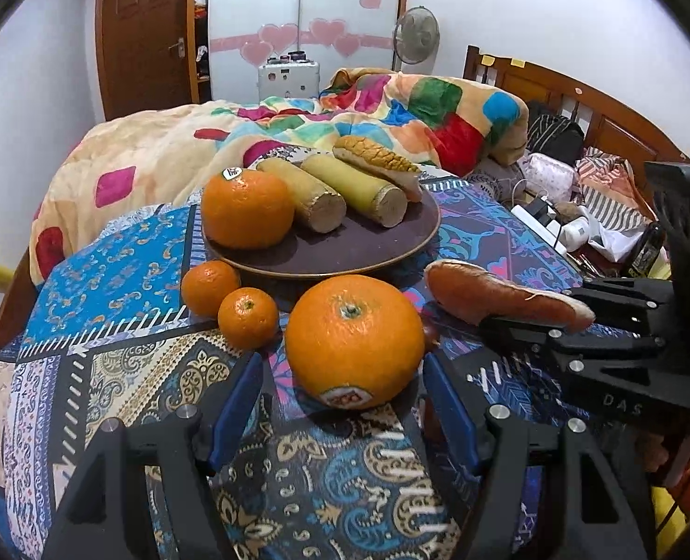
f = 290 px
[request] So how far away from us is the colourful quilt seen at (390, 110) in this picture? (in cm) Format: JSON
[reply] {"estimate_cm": 70.5}
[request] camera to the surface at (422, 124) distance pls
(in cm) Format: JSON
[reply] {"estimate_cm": 58.2}
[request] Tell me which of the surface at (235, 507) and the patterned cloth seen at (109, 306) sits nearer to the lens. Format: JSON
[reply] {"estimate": "surface at (235, 507)"}
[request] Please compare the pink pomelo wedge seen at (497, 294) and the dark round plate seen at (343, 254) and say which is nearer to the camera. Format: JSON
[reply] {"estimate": "pink pomelo wedge"}
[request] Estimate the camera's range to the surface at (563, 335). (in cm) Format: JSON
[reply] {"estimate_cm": 10.6}
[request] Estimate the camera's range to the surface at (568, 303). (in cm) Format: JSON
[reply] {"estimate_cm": 11.6}
